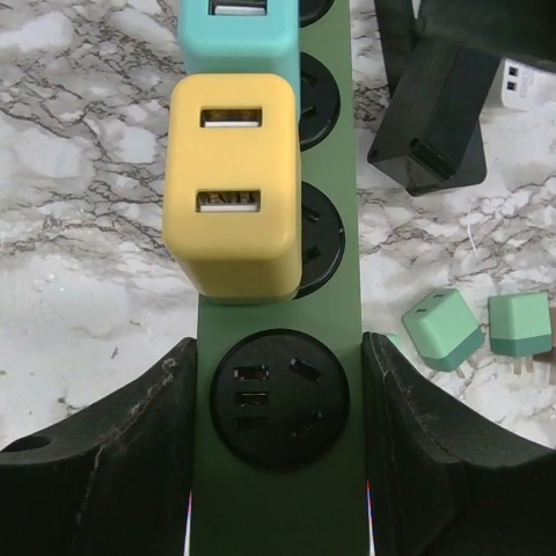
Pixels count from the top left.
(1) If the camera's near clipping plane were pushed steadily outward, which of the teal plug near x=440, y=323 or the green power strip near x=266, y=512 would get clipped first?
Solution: the green power strip
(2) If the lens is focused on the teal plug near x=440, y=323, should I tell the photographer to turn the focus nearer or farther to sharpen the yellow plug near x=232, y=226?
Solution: nearer
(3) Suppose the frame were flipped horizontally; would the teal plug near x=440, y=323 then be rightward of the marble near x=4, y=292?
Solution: no
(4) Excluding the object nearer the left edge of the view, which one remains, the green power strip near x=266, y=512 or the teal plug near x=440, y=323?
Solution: the teal plug
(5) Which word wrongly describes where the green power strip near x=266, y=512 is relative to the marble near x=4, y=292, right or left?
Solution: left
